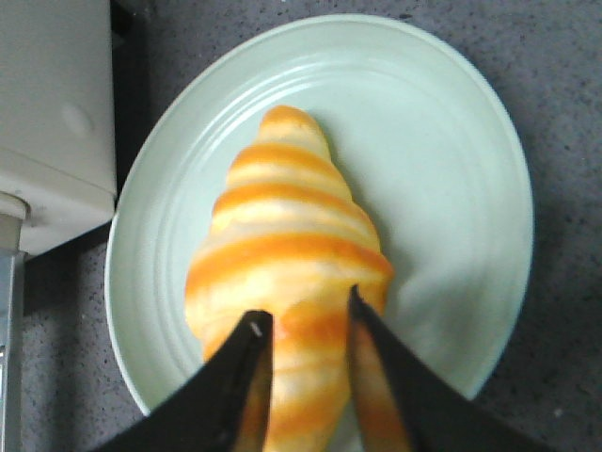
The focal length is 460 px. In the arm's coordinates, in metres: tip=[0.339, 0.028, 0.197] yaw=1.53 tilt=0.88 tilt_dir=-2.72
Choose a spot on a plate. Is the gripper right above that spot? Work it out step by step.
Plate: pixel (427, 153)
Spot straight below the gripper: (409, 366)
Gap right in the image ~ 0.022 m
Gap up in the image ~ 0.084 m
Image right, in the arm's axes = (cos(yaw), sin(yaw)) = (cos(1.53), sin(1.53)) = (0.041, 0.999)
Image up, in the arm's axes = (-sin(yaw), cos(yaw)) = (-0.999, 0.041)
Move = gap right * image right + gap up * image up = 0.022 * (0.041, 0.999) + 0.084 * (-0.999, 0.041) = (-0.083, 0.025) m
Target = tip + move = (0.339, 0.028) + (-0.083, 0.025) = (0.256, 0.053) m
Distance to move = sqrt((-0.083)**2 + 0.025**2) = 0.087 m
Lined up (within 0.02 m)? 0.087 >= 0.02, so no
